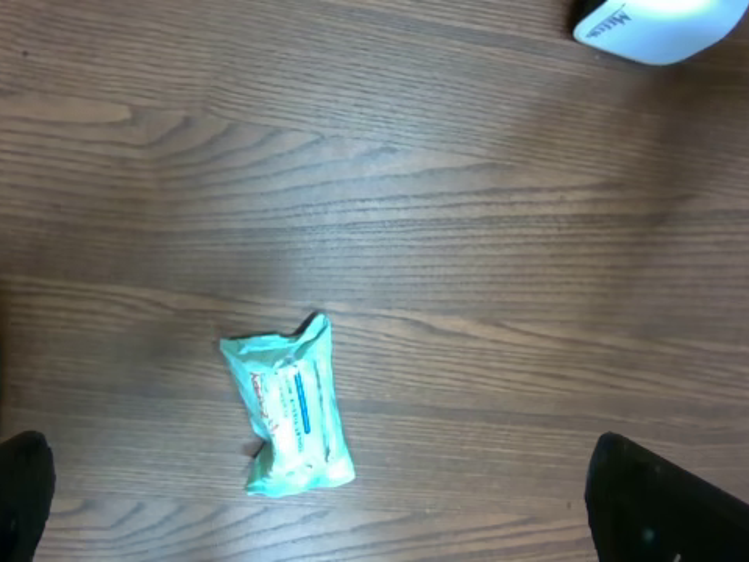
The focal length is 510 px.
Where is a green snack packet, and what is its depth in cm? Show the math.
Pixel: (281, 364)
Edge pixels: (275, 335), (304, 491)
Apparent span = √((304 − 275)² + (491 − 335)²) = 159 px
Physical span ≈ 11.5 cm
Depth = focal length × physical span ÷ apparent span = 510 × 11.5 ÷ 159 = 36.9 cm
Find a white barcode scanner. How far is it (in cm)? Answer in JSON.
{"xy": [656, 32], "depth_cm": 34.1}
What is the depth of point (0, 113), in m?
0.33
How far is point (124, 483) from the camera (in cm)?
37.5
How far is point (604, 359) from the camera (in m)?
0.41
